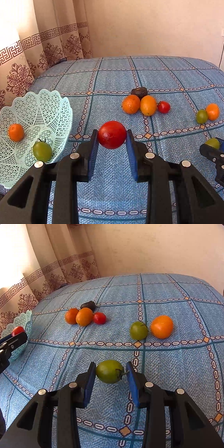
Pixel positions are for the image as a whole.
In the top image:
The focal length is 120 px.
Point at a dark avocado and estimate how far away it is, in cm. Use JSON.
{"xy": [139, 91], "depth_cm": 25.7}
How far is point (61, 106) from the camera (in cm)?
21.8
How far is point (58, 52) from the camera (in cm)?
55.0
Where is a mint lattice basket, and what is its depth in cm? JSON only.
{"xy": [48, 96], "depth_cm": 23.3}
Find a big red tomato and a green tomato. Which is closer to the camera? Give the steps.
Big red tomato: at (112, 137), depth: about 10.7 cm
Green tomato: at (42, 151), depth: about 15.3 cm
Compare the depths: 10.7 < 15.3
Closer to the camera: big red tomato
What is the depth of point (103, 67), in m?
0.408
